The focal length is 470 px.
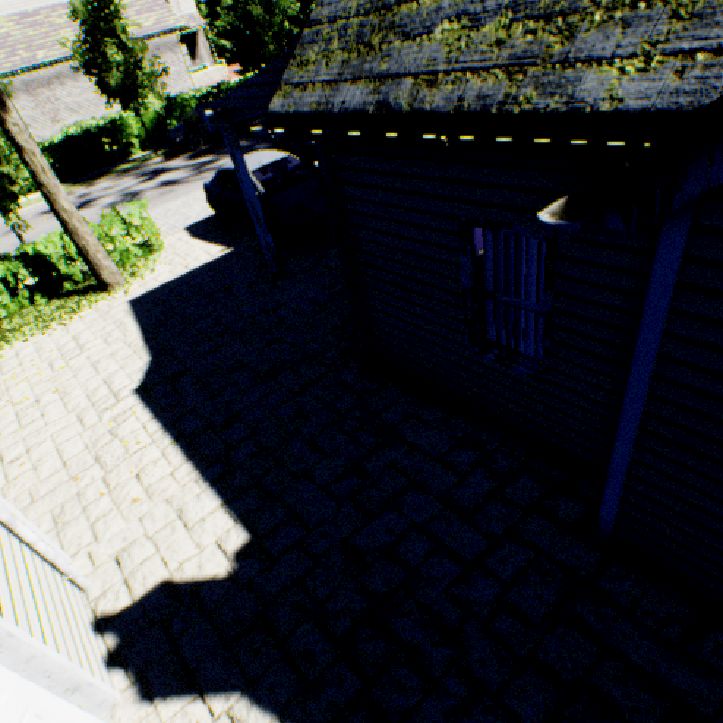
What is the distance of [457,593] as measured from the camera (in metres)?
4.17

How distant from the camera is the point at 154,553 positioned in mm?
5188

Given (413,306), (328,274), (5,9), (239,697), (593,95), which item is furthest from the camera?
(5,9)

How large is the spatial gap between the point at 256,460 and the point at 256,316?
3.91 metres

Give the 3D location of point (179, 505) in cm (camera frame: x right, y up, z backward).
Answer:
(-229, -183, -571)

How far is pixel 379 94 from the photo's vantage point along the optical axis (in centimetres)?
440

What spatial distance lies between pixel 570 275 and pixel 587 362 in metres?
0.83

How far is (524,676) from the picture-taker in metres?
3.54

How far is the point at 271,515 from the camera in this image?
5.30m

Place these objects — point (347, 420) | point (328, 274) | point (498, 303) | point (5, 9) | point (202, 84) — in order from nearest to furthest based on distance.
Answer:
1. point (498, 303)
2. point (347, 420)
3. point (328, 274)
4. point (5, 9)
5. point (202, 84)

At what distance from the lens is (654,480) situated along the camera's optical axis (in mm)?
3537

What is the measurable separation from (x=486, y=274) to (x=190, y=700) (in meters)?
5.00

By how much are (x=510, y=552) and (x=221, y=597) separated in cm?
293

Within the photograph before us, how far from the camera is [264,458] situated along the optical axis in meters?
6.08

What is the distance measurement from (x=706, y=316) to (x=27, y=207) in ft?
89.2

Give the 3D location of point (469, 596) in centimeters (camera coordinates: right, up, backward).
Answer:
(98, -216, -413)

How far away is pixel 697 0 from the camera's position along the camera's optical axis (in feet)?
9.16

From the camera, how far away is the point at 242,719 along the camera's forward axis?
3.66m

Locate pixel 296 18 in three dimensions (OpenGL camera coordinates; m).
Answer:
(-5.78, 29.92, -43.94)

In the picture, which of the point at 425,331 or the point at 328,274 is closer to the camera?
the point at 425,331

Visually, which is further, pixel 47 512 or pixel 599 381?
pixel 47 512

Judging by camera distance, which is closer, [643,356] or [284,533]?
[643,356]

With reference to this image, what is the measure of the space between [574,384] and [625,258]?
136 cm
